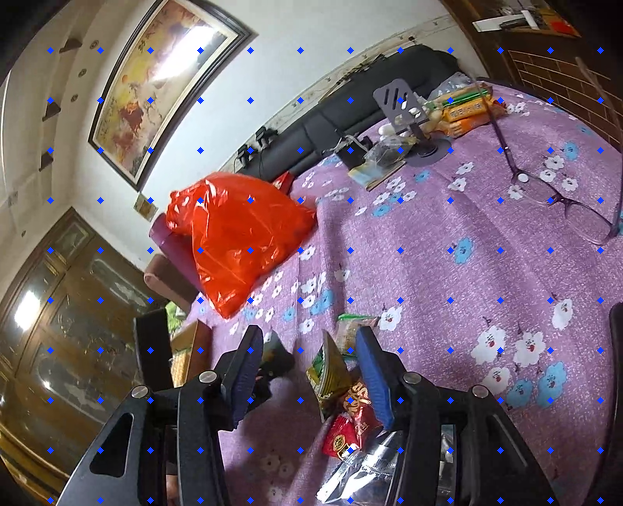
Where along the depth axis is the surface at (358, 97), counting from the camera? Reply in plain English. From the viewpoint of this photo, the surface at (358, 97) is 43.3 in away.
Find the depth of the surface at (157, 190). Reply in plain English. The z-distance from the camera to the surface at (157, 190) is 78.0 in.
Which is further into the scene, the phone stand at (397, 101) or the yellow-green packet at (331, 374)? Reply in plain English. As for the phone stand at (397, 101) and the yellow-green packet at (331, 374), the farther away is the phone stand.
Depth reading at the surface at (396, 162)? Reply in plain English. Seen from the camera, the surface at (396, 162) lies at a depth of 13.7 in.
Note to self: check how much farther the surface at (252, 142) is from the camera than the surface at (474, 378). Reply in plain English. From the viewpoint, the surface at (252, 142) is farther than the surface at (474, 378) by approximately 56.7 in.
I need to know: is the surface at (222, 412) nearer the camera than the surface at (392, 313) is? Yes
